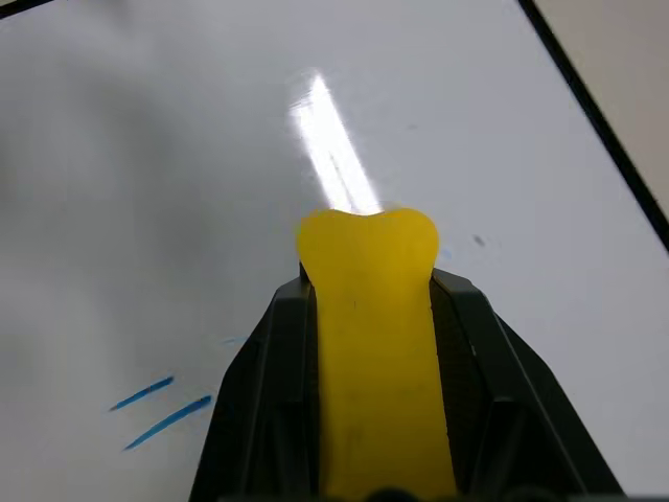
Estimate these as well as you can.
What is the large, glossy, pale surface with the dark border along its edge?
It is a whiteboard.

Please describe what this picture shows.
The picture shows a black gripper holding a yellow object with a flared end over a glossy whiteboard that bears two short blue strokes.

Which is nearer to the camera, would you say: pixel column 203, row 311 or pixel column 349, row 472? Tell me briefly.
Pixel column 349, row 472 is closer.

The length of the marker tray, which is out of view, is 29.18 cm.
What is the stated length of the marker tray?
The stated length of the marker tray is 29.18 cm.

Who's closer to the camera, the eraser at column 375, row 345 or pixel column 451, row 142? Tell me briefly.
The eraser at column 375, row 345 sits closer.

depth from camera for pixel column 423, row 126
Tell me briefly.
5.3 inches.

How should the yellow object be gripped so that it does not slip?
Firmly, by its two long sides.

